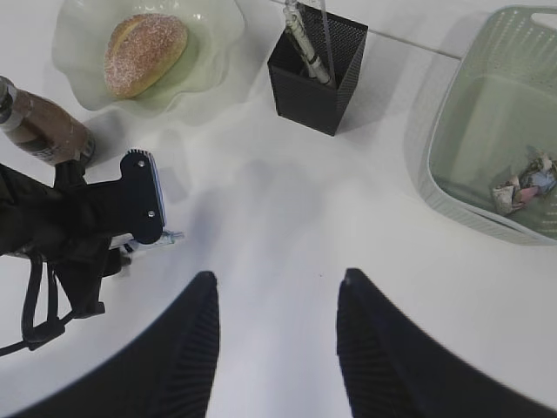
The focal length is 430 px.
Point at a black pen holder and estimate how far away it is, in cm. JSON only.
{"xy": [303, 101], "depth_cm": 43.4}
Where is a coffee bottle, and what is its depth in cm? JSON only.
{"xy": [44, 130], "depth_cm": 42.2}
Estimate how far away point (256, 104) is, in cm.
50.6
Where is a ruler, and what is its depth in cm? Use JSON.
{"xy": [328, 43], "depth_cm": 42.9}
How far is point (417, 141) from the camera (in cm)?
47.5
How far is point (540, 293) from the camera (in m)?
0.421
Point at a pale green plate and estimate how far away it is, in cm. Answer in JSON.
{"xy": [217, 53], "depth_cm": 52.0}
